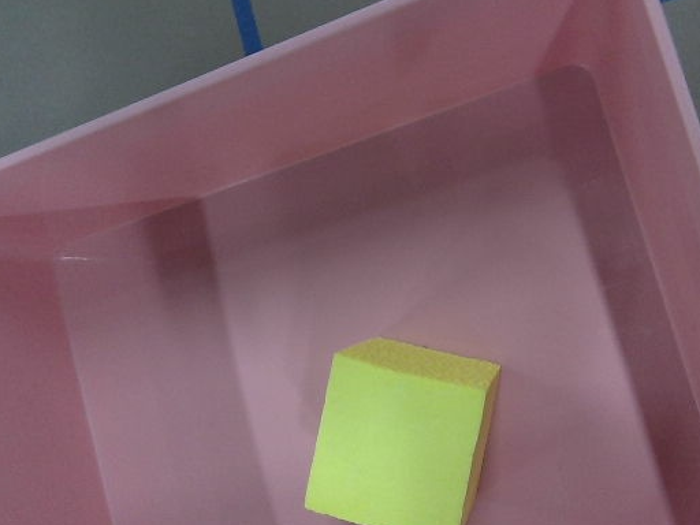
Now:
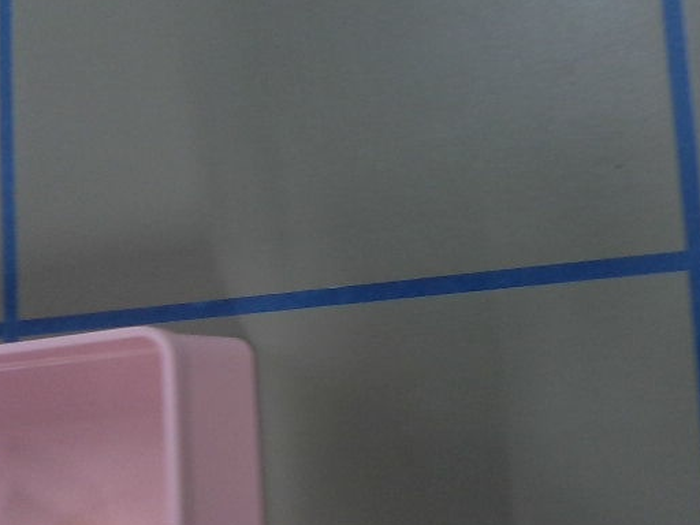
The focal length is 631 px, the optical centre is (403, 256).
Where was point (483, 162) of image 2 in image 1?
out of view
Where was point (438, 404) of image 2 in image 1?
out of view
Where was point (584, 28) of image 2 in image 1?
out of view
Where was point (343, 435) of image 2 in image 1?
out of view
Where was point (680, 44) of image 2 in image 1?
out of view
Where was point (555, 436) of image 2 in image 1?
out of view
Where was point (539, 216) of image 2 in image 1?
out of view
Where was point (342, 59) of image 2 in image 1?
out of view
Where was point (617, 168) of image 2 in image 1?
out of view
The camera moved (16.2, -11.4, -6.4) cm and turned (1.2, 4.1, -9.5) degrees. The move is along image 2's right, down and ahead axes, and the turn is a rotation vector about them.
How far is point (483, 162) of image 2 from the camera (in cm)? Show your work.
Same point in image 1: out of view, so can't triangulate
Depth by eye ~ 34.6 cm
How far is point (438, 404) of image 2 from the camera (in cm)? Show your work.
Same point in image 1: out of view, so can't triangulate
Depth by eye ~ 34.1 cm
